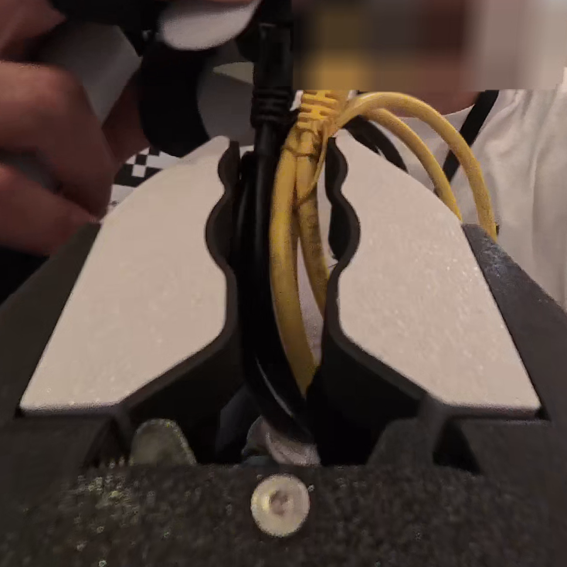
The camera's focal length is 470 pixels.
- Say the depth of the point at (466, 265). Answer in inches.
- 3.3 inches.
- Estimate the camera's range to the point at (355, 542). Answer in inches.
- 2.1 inches.
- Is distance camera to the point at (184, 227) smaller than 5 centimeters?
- No.
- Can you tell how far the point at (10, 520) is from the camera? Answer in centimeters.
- 5.5 centimeters.
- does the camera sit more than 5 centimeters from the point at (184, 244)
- Yes.
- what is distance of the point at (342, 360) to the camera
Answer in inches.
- 2.9 inches.
